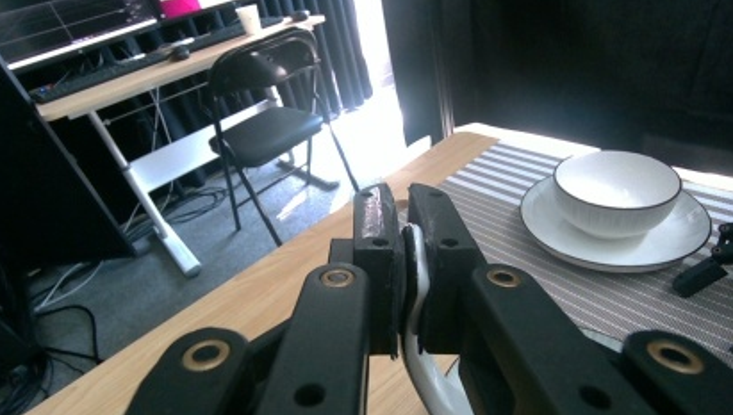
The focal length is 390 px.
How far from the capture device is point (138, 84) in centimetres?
117.4

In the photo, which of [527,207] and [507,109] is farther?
[507,109]

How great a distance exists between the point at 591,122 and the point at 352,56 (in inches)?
60.37

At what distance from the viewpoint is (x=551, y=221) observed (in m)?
0.459

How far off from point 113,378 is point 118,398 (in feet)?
0.105

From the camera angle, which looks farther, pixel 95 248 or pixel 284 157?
pixel 284 157

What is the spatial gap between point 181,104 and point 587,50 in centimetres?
172.9

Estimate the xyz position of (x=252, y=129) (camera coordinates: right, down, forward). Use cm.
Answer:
(-44.4, -30.5, 150.1)

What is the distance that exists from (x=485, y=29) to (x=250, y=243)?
126.8 centimetres

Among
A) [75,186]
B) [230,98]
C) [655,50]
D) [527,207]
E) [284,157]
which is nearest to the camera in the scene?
[527,207]

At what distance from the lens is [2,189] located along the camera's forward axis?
1377 mm

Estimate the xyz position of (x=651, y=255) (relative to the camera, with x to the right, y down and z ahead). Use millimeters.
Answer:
(291, 49, 396)

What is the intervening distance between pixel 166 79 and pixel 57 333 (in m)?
1.040

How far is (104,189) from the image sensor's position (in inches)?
66.75

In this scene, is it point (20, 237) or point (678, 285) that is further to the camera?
point (20, 237)

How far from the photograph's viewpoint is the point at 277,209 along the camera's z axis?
1.800 m

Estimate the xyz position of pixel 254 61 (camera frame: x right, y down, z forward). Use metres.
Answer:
(-0.352, -0.458, 1.204)

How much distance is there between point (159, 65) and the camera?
1.341m

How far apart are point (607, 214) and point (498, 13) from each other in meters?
1.273

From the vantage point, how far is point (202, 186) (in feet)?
6.903

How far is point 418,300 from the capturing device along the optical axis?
81 millimetres

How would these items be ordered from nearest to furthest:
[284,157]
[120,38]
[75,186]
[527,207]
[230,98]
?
[527,207], [75,186], [120,38], [230,98], [284,157]

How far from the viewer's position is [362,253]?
0.080 m
